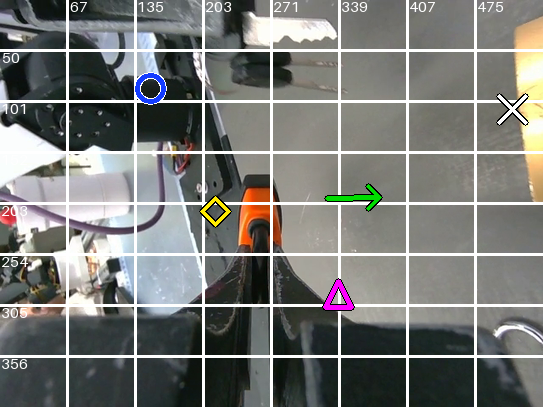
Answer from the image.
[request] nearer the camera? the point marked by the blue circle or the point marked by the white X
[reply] point marked by the white X
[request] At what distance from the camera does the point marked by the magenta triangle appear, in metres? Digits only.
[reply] 0.231
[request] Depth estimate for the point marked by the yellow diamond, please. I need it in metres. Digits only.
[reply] 0.344
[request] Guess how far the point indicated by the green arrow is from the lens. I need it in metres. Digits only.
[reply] 0.193
